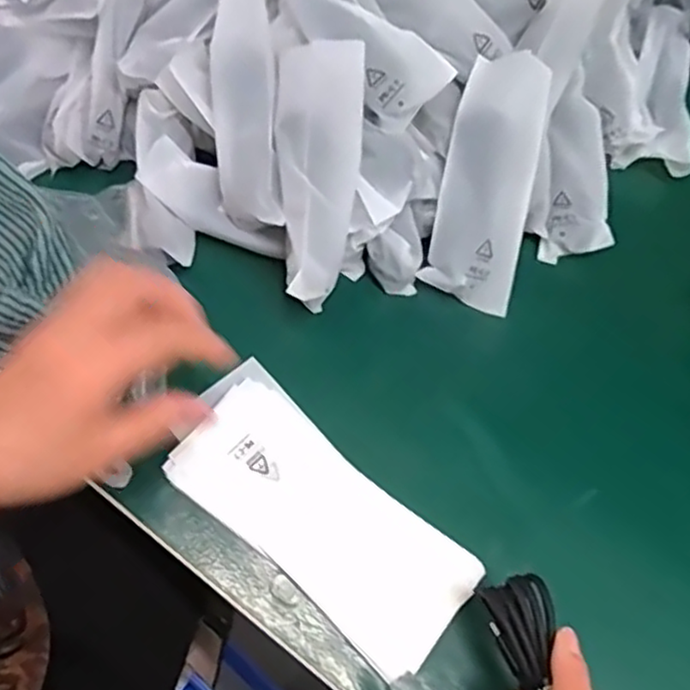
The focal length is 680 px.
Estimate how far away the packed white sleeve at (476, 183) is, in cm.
43.6
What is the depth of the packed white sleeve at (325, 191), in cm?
41.0
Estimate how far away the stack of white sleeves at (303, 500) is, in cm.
39.5
